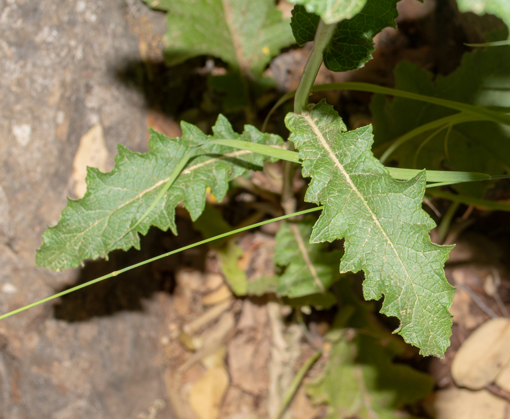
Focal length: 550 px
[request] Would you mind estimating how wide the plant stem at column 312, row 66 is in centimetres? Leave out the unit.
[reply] 0.4
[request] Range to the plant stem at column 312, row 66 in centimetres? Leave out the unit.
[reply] 16.6
